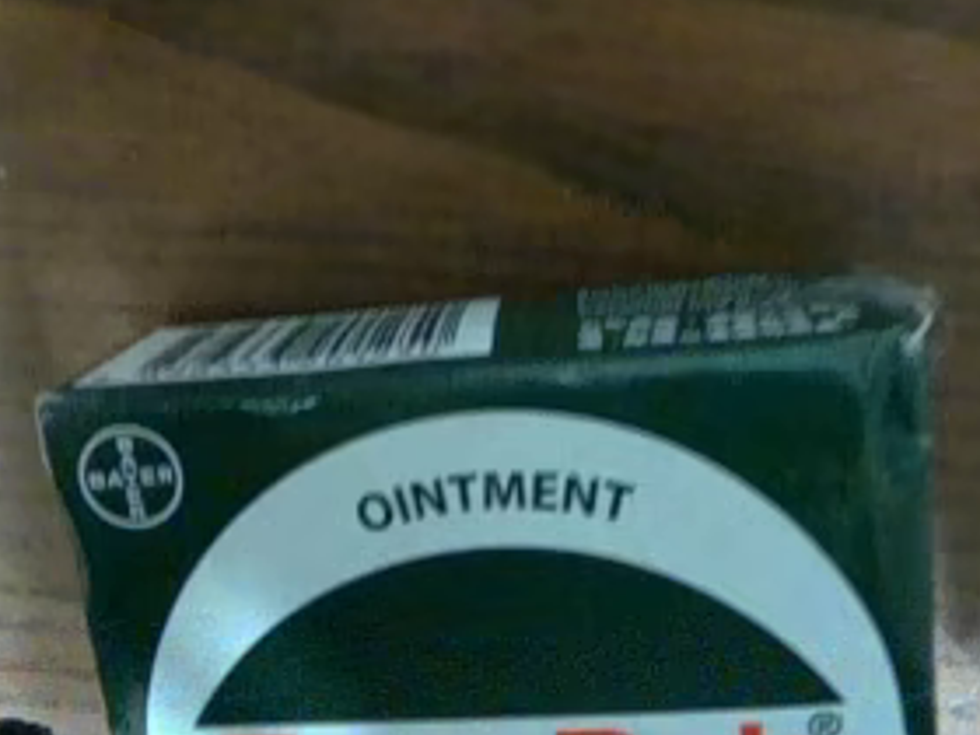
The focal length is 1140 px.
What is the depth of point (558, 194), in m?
0.101
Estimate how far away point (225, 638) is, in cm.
8.3
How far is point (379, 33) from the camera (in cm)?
9.8
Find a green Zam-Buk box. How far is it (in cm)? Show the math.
Pixel: (512, 603)
Endpoints: (95, 647), (928, 637)
Size in pixels = √((928 − 95)² + (647 − 637)²) = 833 px
Physical size ≈ 6.0 cm
Depth = focal length × physical size / size in pixels = 1140 × 6.0 / 833 = 8.2 cm
